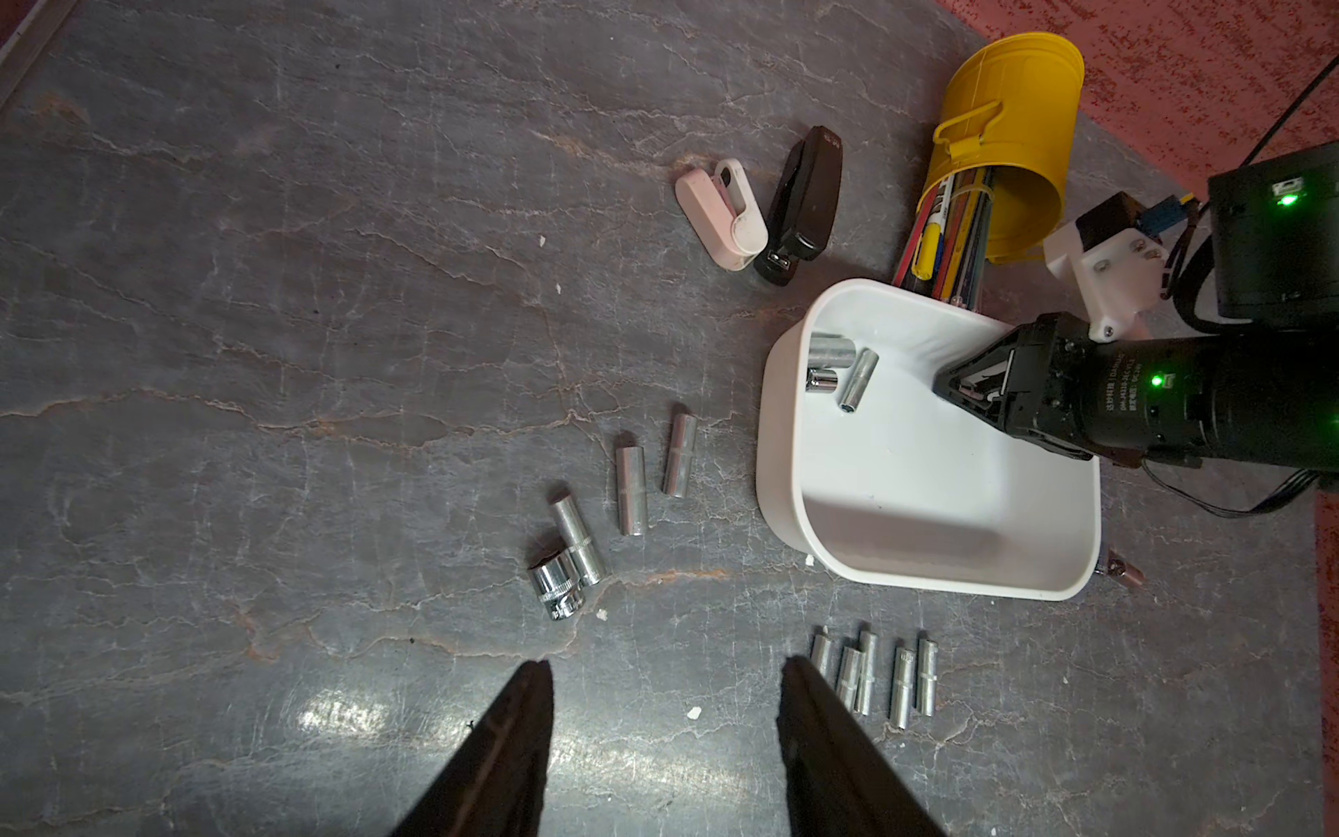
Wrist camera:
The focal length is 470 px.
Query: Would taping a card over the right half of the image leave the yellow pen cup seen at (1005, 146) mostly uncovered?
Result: no
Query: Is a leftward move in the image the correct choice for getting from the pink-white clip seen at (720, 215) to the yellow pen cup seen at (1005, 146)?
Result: no
